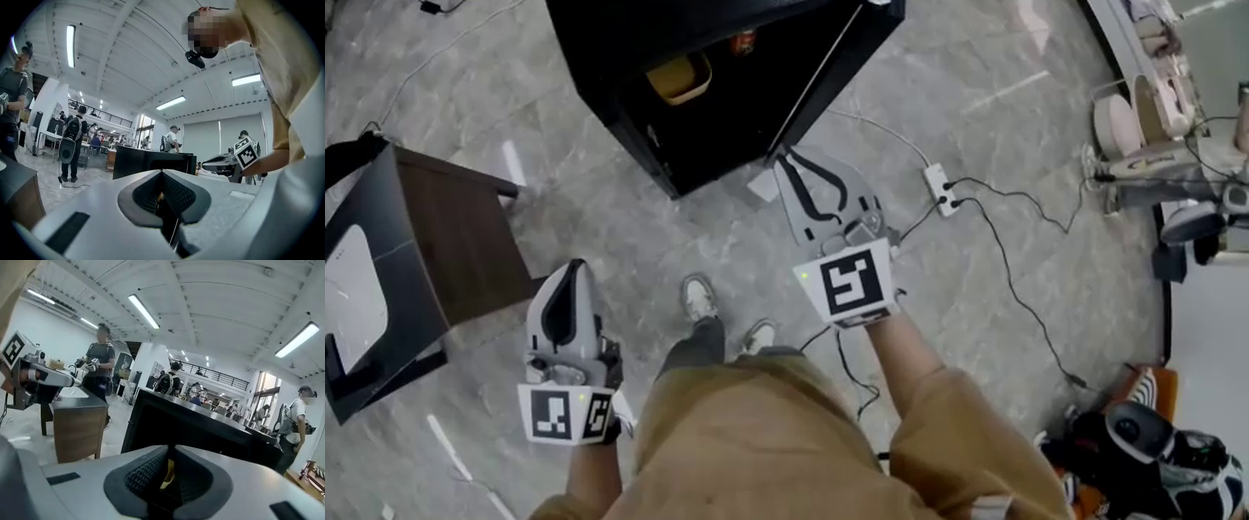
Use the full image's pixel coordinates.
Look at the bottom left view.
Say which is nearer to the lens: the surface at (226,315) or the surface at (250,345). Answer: surface at (226,315)
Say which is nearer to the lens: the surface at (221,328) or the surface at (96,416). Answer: surface at (96,416)
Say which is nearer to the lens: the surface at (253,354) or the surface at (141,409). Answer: surface at (141,409)
